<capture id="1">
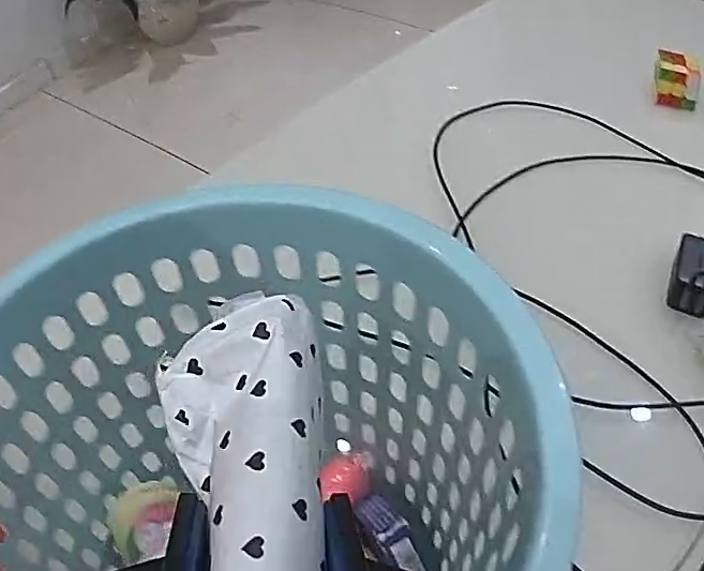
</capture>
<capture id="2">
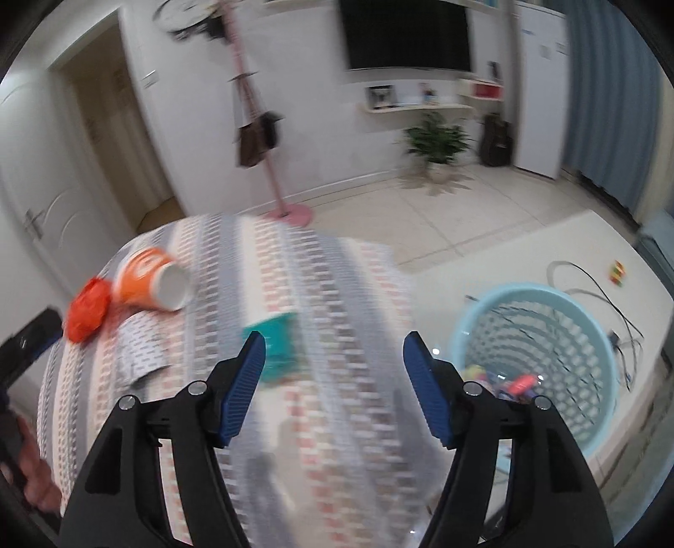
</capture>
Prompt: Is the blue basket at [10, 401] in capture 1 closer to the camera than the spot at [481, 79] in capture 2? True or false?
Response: True

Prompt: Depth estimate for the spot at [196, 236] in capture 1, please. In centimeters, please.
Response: 30.2 cm

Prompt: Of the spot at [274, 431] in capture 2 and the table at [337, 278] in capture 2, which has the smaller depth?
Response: The spot at [274, 431] in capture 2

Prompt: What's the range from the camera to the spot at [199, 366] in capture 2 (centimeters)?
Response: 20.4 cm

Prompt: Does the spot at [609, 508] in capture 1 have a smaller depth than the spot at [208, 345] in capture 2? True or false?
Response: False

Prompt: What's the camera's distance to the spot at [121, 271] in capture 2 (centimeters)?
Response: 25.1 cm

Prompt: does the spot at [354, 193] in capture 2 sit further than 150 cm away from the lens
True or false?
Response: True

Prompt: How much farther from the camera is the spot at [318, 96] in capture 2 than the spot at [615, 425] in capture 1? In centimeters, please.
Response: 91.6 cm

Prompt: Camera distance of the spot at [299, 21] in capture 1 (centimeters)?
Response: 182.5 cm

